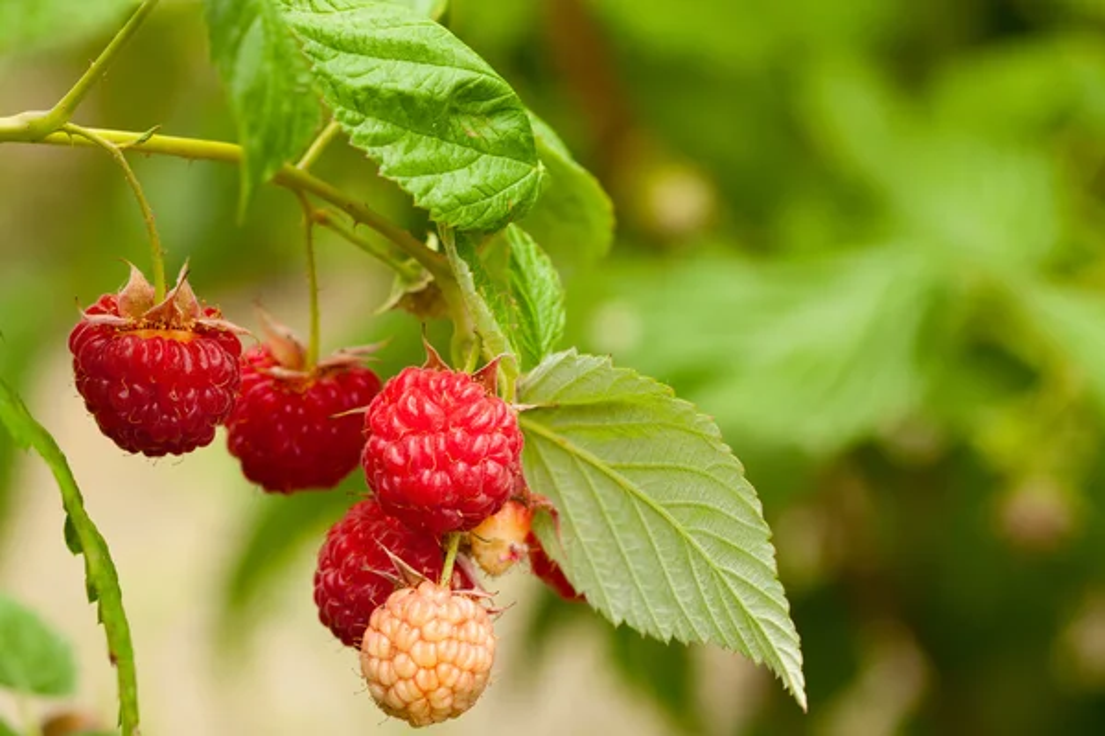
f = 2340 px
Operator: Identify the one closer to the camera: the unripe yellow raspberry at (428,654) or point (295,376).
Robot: It looks like the unripe yellow raspberry at (428,654) is nearer.
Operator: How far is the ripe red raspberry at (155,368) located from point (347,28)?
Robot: About 4.4 centimeters apart.
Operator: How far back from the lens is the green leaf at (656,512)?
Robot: Close to 27.7 centimeters.
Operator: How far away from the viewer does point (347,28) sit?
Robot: Depth: 25.9 centimeters.
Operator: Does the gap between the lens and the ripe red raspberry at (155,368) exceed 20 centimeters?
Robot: Yep
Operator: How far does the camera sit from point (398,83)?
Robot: Around 26.2 centimeters.
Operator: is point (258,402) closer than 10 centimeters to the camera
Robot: Nope
